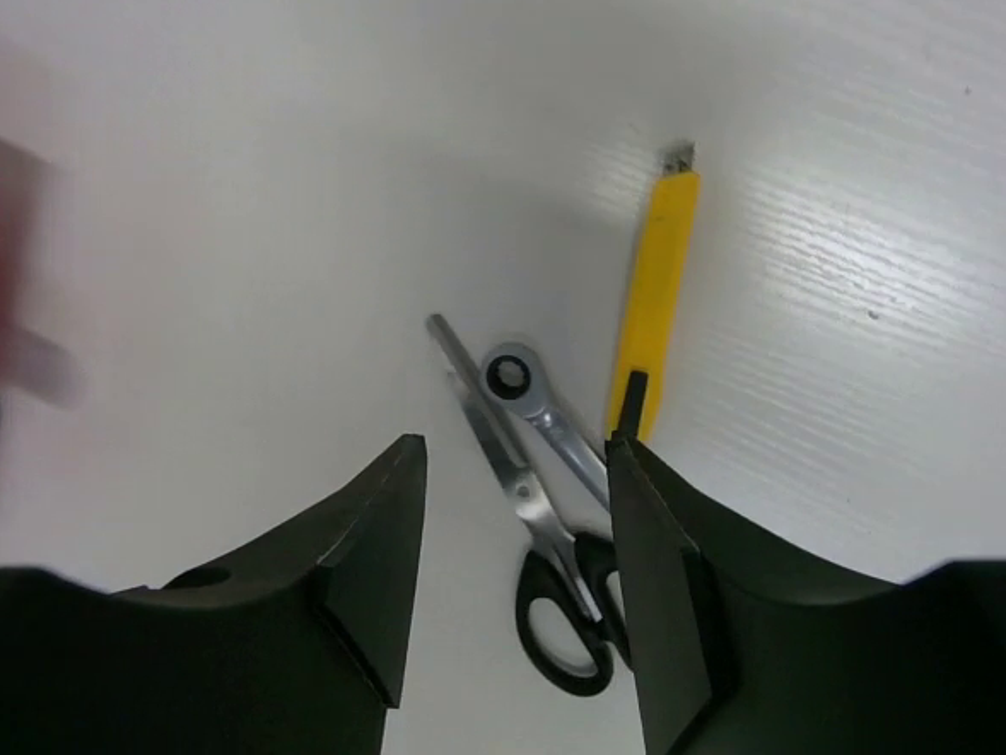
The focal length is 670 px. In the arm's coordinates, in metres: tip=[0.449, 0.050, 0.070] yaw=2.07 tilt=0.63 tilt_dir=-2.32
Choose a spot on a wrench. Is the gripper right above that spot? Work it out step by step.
Wrench: at (513, 378)
Where the gripper would land: (575, 349)
Error right in the picture ≈ -0.022 m
Error up in the picture ≈ -0.012 m
Picture right, in the arm's axes = (cos(yaw), sin(yaw)) = (cos(2.07), sin(2.07)) = (-0.479, 0.878)
Picture up, in the arm's axes = (-sin(yaw), cos(yaw)) = (-0.878, -0.479)
Move = error right × picture right + error up × picture up = -0.022 × (-0.479, 0.878) + (-0.012) × (-0.878, -0.479) = (0.021, -0.014) m
New position = tip + move = (0.449, 0.050) + (0.021, -0.014) = (0.470, 0.036) m
Length of the move = √(0.021² + (-0.014)²) = 0.025 m
Lined up (within 0.02 m)? 0.025 ≥ 0.02, so no
